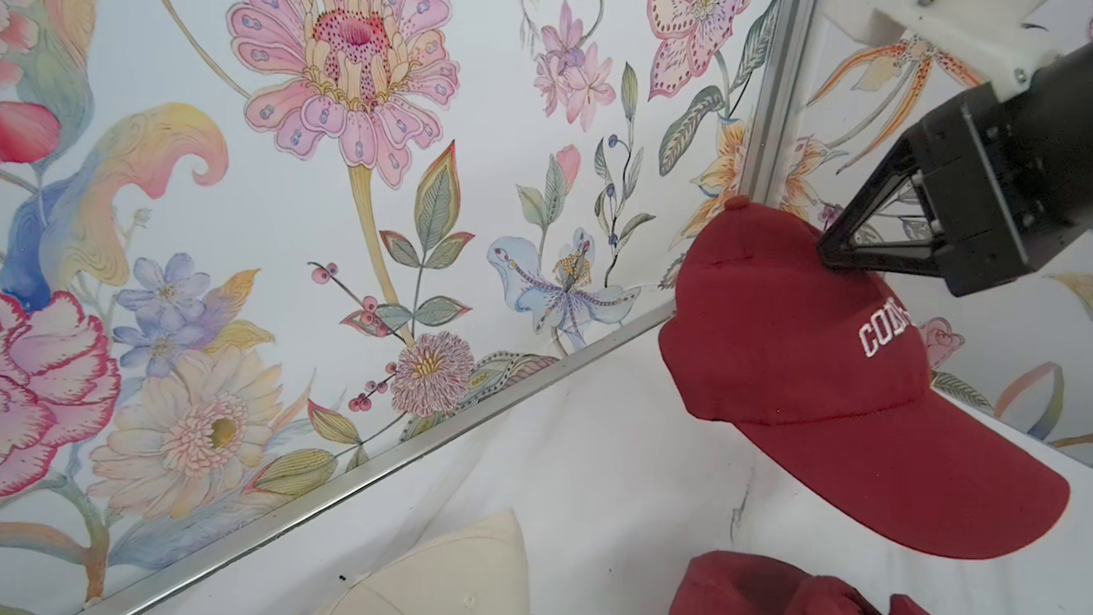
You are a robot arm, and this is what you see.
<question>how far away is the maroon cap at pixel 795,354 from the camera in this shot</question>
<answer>261 millimetres</answer>
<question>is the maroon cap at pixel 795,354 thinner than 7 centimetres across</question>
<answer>nope</answer>
